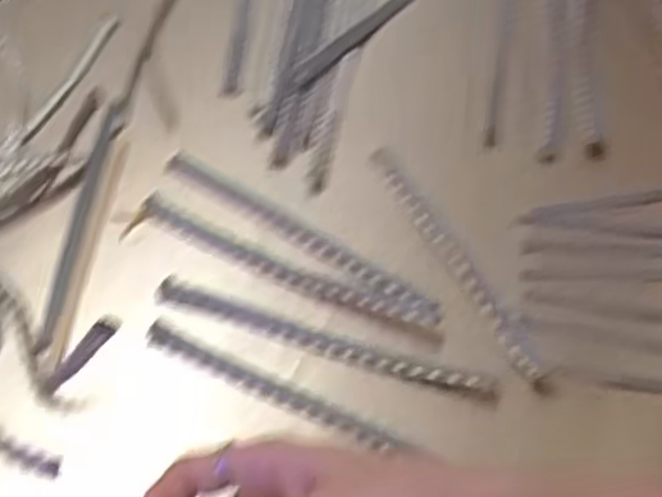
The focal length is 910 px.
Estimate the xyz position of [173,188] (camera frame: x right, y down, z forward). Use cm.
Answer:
(-9.7, -3.6, 55.8)

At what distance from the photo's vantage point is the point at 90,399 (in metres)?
0.481

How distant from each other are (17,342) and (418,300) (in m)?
0.226

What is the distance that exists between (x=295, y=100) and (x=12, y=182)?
0.195 metres

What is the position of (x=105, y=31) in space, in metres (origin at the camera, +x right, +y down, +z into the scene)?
(-0.161, -0.153, 0.650)

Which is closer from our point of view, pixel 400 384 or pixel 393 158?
pixel 400 384

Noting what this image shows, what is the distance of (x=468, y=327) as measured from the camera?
0.516m

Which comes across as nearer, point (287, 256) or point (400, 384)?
point (400, 384)

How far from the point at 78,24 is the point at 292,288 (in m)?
0.324

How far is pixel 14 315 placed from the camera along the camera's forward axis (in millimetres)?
499

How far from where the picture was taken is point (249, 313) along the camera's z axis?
51.2 cm

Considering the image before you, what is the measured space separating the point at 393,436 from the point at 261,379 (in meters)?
0.075

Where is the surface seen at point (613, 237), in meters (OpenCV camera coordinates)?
(0.164, -0.005, 0.572)

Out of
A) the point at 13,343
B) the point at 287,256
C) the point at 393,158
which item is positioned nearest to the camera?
the point at 13,343

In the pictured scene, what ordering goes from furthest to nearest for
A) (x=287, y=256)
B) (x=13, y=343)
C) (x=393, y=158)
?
1. (x=393, y=158)
2. (x=287, y=256)
3. (x=13, y=343)

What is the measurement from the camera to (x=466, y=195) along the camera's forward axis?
58.8 cm

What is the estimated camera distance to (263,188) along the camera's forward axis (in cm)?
57.6

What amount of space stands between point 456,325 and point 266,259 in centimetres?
11.4

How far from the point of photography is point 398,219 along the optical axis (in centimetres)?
56.3

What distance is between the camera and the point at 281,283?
52.9 cm

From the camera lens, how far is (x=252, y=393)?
0.480m

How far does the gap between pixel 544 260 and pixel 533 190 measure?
0.065 metres

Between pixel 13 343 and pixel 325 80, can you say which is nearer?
pixel 13 343
